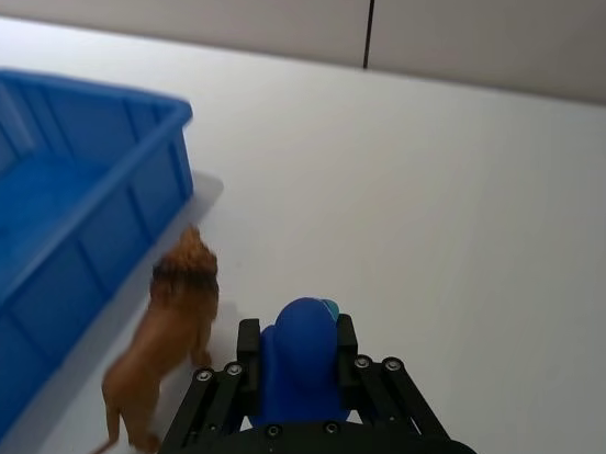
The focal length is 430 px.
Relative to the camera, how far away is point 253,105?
413 millimetres

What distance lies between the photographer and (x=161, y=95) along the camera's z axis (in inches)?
11.18

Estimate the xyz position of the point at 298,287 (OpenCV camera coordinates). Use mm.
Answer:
(-3, 37, 263)

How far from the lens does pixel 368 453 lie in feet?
0.342

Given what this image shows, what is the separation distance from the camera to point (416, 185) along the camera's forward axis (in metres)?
0.328

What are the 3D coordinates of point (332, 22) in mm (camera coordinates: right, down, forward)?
(30, -211, 444)

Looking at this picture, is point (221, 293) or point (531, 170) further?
point (531, 170)

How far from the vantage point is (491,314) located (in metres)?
0.249

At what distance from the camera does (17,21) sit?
1.833ft

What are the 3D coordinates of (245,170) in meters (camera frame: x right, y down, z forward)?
(-0.046, -0.045, 0.344)

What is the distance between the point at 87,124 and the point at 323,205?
0.613 feet

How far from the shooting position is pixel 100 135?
31.9cm

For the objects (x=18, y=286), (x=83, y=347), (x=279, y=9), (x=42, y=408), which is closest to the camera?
(x=18, y=286)

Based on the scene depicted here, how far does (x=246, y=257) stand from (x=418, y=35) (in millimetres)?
293

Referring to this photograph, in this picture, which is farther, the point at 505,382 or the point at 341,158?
the point at 341,158

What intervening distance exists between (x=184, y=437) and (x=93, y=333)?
148 millimetres

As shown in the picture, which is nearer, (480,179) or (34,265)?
(34,265)

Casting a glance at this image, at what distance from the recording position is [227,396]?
0.136 metres

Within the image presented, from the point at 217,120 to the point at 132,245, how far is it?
177 millimetres

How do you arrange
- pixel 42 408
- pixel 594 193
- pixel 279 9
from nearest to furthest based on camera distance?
pixel 42 408 < pixel 594 193 < pixel 279 9

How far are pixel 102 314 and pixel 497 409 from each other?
0.217 meters

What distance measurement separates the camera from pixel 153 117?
0.948 ft

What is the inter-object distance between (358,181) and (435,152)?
0.244 feet
